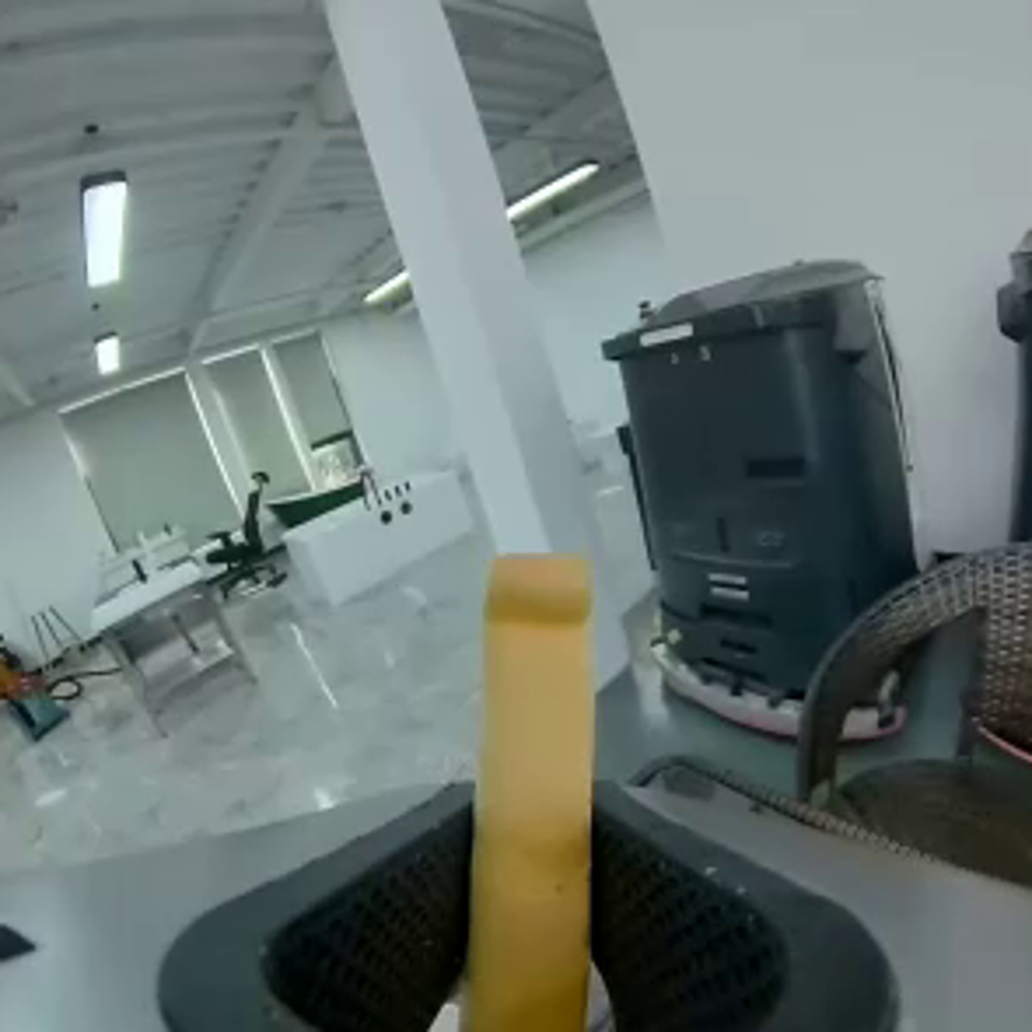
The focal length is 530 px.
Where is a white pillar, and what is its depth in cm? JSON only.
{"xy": [449, 236], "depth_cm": 116.5}
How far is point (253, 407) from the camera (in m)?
5.406
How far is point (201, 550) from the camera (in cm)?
515.8
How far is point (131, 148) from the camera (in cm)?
167.6
